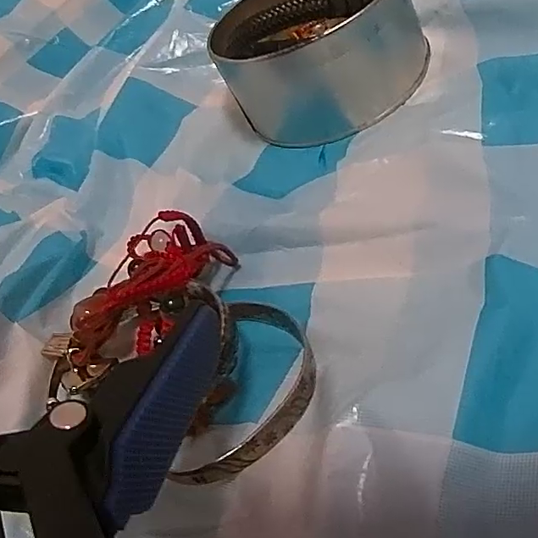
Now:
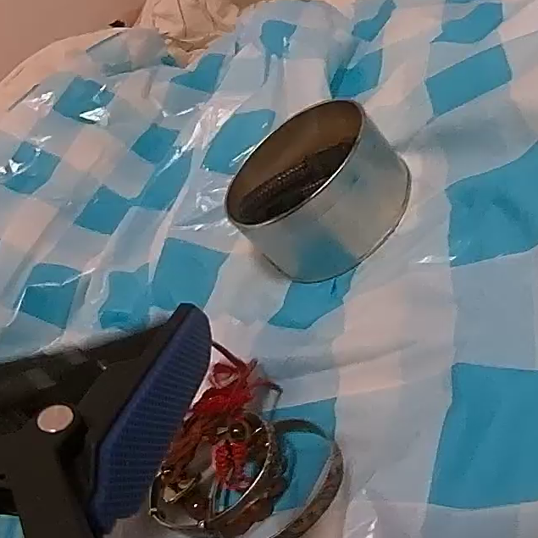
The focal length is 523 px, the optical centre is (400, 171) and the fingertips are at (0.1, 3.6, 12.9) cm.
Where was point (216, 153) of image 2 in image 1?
out of view
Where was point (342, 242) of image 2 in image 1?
[342, 104]
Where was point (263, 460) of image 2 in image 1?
[207, 351]
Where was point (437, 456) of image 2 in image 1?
[467, 374]
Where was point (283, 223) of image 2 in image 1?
[278, 63]
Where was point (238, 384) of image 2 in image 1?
[186, 248]
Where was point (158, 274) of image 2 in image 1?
[109, 116]
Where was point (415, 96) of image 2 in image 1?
out of view
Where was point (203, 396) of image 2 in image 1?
[139, 261]
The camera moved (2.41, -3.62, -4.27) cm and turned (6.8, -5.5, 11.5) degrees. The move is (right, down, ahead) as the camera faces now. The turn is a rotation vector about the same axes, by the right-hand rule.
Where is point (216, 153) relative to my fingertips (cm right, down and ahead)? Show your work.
In image 1: out of view, so can't triangulate
Estimated depth ~ 35.6 cm
Right of the camera ~ -13.1 cm
Down from the camera ~ -1.3 cm
Offset = (right, down, depth) - fingertips = (-13.1, -1.3, 35.6) - (0.1, 3.6, 12.9) = (-13.2, -4.9, 22.7) cm
Between the fingers? no
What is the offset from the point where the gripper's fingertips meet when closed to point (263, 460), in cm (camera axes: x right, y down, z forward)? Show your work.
In image 1: (207, 351)
Lens distortion: too large to triangulate
Estimated depth ~ 17.7 cm
Right of the camera ~ -5.4 cm
Down from the camera ~ 11.3 cm
Offset = (right, down, depth) - fingertips = (-5.4, 11.3, 17.7) - (0.1, 3.6, 12.9) = (-5.5, 7.7, 4.8) cm
Between the fingers? no
